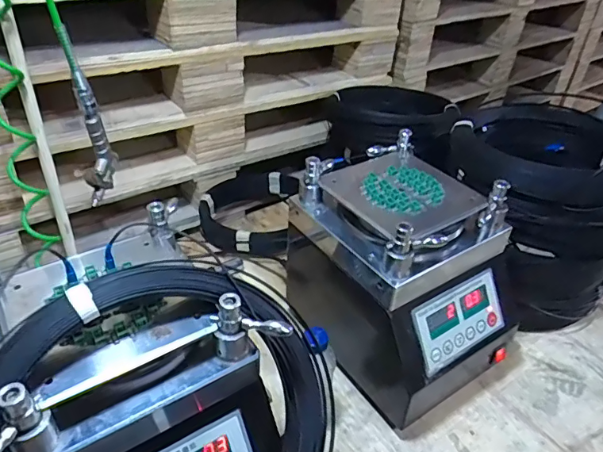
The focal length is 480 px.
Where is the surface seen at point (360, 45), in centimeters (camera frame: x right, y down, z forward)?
(14.0, -42.7, 113.1)

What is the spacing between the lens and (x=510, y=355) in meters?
0.766

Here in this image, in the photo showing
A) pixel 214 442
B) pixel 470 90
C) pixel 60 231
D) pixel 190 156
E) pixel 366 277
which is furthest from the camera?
pixel 470 90

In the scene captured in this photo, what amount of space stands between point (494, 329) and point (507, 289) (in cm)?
7.8

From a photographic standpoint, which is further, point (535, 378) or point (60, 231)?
point (60, 231)

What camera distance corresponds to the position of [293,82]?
1.090 meters

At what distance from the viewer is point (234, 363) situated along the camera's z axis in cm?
45.6

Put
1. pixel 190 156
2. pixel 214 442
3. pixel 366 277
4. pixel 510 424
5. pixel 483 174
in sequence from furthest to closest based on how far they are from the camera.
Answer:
pixel 190 156, pixel 483 174, pixel 510 424, pixel 366 277, pixel 214 442

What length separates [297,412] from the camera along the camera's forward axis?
1.570 ft

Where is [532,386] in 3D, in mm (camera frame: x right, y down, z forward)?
(352, 245, 728)

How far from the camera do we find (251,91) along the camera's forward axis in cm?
103.9

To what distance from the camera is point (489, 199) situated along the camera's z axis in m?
0.626

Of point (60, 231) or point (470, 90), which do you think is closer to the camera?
point (60, 231)

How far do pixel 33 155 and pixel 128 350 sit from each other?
53.7 centimetres

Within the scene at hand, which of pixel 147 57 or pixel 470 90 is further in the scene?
pixel 470 90

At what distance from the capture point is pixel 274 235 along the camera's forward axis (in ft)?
3.075

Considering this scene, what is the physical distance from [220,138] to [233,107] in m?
0.072

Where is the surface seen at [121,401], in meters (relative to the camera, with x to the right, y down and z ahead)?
(-0.157, 0.153, 0.417)

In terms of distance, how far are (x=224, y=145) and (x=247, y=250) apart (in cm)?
26.5

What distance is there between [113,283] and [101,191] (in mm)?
338

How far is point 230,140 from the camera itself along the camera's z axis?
104.6 centimetres

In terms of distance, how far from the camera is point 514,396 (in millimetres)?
711

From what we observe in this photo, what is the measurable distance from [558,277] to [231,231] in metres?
0.576
